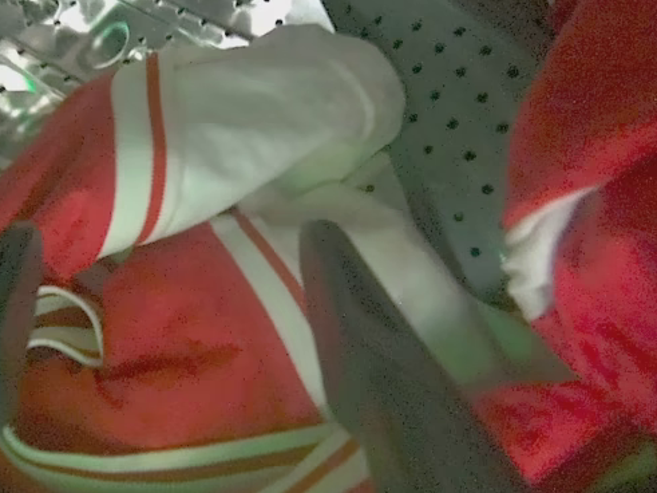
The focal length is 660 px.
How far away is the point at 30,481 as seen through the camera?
0.134 m

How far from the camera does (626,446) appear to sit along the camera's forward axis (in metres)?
0.144

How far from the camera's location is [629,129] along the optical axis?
121 millimetres

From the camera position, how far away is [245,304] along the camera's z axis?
0.161m

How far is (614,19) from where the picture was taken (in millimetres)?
132

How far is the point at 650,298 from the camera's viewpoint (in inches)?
5.01

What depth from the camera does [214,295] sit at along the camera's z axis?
16.0cm

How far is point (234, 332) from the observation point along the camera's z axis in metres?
0.159
